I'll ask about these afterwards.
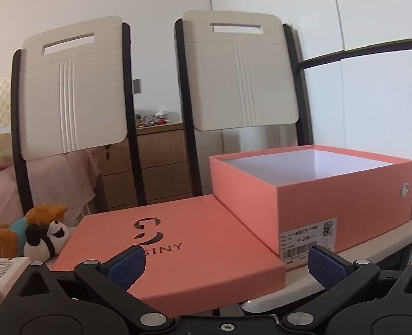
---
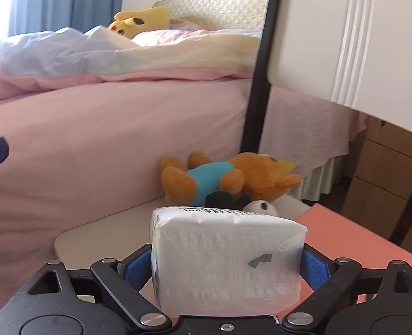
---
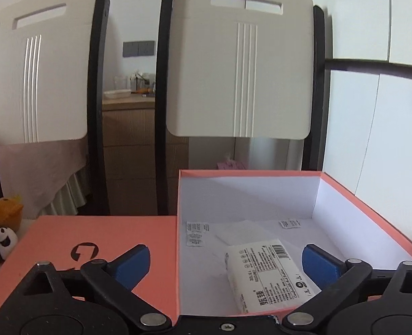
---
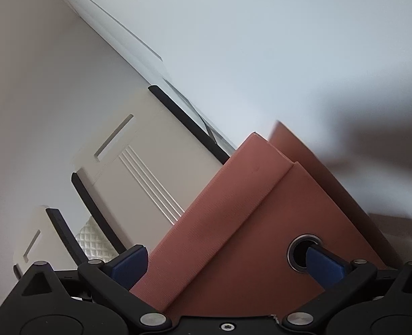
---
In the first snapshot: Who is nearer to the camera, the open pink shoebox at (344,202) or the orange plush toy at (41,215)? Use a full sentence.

Between the open pink shoebox at (344,202) and the orange plush toy at (41,215), the one more in the foreground is the open pink shoebox.

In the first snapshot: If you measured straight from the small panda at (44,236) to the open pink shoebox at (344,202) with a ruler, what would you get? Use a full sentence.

A string stretched from the small panda at (44,236) to the open pink shoebox at (344,202) would measure 19.1 inches.

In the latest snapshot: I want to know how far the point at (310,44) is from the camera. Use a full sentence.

In camera coordinates, the point at (310,44) has a depth of 3.1 inches.

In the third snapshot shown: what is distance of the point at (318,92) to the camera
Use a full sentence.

Seen from the camera, the point at (318,92) lies at a depth of 17.9 inches.

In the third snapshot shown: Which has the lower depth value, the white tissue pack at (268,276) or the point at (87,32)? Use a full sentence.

Between the point at (87,32) and the white tissue pack at (268,276), the nearer to the camera turns out to be the white tissue pack at (268,276).

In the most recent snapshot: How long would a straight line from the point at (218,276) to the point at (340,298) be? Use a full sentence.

Measured point to point, the point at (218,276) and the point at (340,298) are 4.0 inches apart.

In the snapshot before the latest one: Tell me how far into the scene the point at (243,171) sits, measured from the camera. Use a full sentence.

The distance from the camera to the point at (243,171) is 18.3 inches.

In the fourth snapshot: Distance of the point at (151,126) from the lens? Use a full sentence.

The point at (151,126) has a depth from the camera of 22.3 inches.

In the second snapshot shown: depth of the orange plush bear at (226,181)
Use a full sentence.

The scene depth at the orange plush bear at (226,181) is 11.7 inches.

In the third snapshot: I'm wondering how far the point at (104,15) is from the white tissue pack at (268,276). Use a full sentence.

The estimated distance from the point at (104,15) to the white tissue pack at (268,276) is 20.4 inches.

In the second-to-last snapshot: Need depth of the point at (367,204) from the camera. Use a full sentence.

The estimated depth of the point at (367,204) from the camera is 13.5 inches.

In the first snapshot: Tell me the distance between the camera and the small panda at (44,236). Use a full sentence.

The estimated depth of the small panda at (44,236) from the camera is 14.5 inches.

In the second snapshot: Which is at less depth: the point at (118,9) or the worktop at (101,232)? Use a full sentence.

Of the point at (118,9) and the worktop at (101,232), the one in front from the camera's view is the worktop at (101,232).

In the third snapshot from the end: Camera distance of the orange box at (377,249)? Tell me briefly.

The orange box at (377,249) sits 9.7 inches from the camera.

